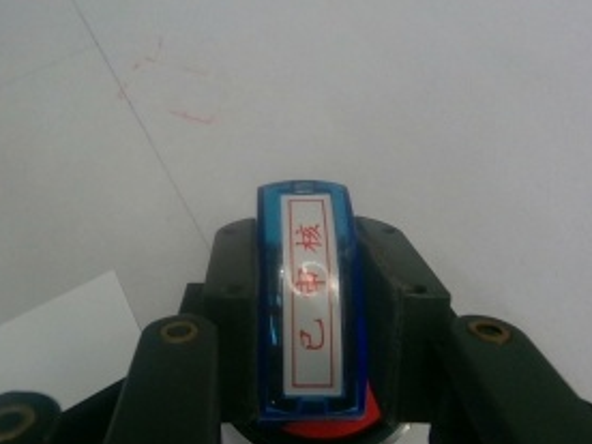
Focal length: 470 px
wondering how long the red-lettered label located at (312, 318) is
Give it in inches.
1.5 inches
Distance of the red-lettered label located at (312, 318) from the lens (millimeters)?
86 millimeters
